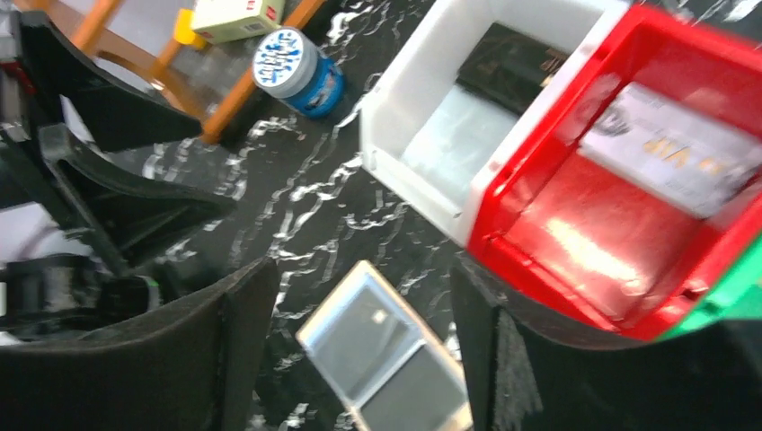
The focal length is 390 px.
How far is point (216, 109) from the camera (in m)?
0.484
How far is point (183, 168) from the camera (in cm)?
51.0
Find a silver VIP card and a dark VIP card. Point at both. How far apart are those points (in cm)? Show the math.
Silver VIP card: pixel (686, 156), depth ~ 25.7 cm
Dark VIP card: pixel (511, 65), depth ~ 32.0 cm
Offset in the image plane ~ 12.9 cm
Depth offset = 32.0 - 25.7 = 6.3 cm
Straight-line distance = sqrt(offset in the image plane**2 + depth offset**2) = sqrt(12.9**2 + 6.3**2) = 14.4 cm
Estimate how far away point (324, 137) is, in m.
0.412
